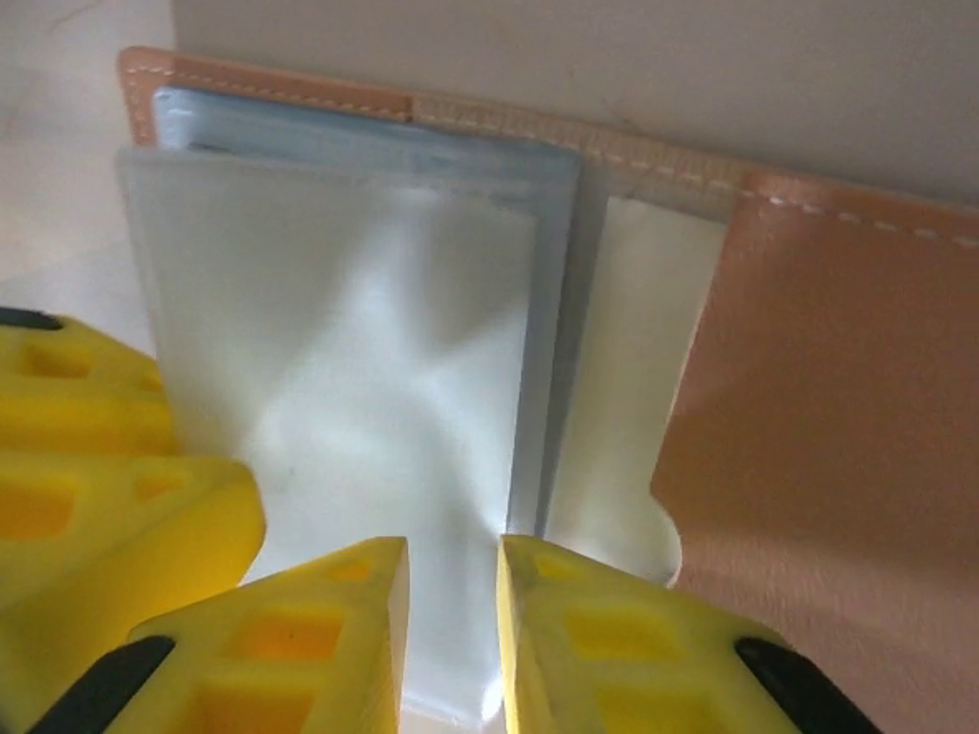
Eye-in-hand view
Prompt: How far does the tan cover near x=830, y=435 sit from the gripper fingertips?
Response: 52 millimeters

Prompt: Is the frosted sleeve near x=349, y=369 within a radius of 16 millimeters around the gripper fingertips?
Response: no

